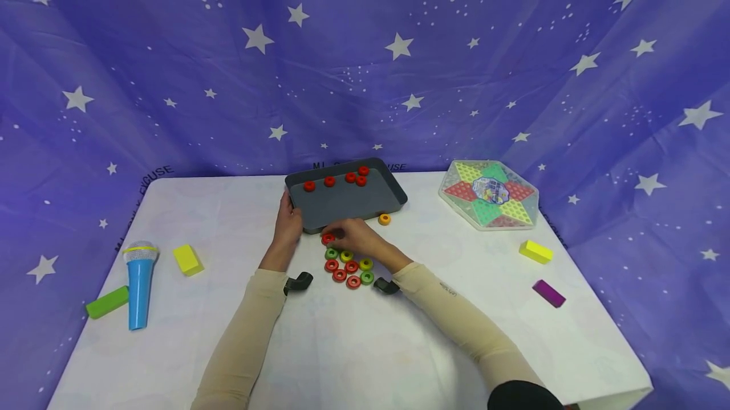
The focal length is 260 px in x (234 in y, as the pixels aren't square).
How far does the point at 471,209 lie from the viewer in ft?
2.225

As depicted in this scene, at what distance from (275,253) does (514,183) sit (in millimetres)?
674

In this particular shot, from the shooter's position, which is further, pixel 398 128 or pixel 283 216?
pixel 398 128

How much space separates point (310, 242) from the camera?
57.5 cm

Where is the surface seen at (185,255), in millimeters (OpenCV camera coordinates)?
(-347, 108, 506)

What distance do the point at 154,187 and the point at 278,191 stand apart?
28.8cm

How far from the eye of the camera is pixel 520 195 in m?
0.725

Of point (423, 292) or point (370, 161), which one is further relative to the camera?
point (370, 161)

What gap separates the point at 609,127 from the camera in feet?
1.839

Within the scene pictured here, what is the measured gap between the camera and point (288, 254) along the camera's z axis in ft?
1.665

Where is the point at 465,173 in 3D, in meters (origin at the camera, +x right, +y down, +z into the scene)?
(0.292, -0.102, 0.753)

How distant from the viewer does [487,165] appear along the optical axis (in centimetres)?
78.5

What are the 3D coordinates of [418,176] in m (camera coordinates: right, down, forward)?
(0.157, -0.094, 0.753)

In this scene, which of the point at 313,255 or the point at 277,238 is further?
the point at 313,255

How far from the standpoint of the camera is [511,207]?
688 mm

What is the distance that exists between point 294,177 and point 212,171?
0.711 ft

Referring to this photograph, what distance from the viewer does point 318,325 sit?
1.572 feet

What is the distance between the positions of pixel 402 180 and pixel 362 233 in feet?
0.990

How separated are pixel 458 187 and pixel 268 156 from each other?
1.672ft

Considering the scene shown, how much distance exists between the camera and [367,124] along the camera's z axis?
0.592 m

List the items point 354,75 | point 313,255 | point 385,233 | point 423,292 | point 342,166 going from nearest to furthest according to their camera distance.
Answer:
point 423,292, point 354,75, point 313,255, point 385,233, point 342,166

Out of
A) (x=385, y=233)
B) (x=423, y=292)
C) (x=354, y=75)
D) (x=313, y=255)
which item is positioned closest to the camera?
(x=423, y=292)

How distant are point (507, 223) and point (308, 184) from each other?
20.24 inches
